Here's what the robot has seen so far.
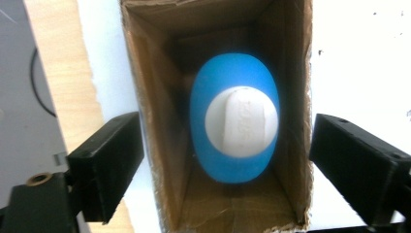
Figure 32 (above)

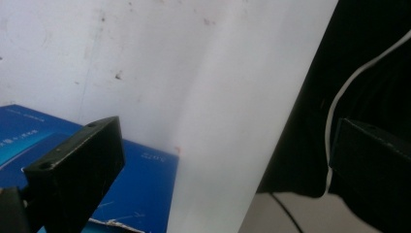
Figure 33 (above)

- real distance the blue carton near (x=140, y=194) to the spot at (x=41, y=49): 23.9 centimeters.
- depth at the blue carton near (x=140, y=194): 21.4 centimeters.
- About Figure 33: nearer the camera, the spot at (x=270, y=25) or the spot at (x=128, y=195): The spot at (x=128, y=195).
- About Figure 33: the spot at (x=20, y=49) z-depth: 27.9 centimeters.
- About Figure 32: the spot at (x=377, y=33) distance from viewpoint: 25.9 centimeters.
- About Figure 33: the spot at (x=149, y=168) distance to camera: 26.4 centimeters.
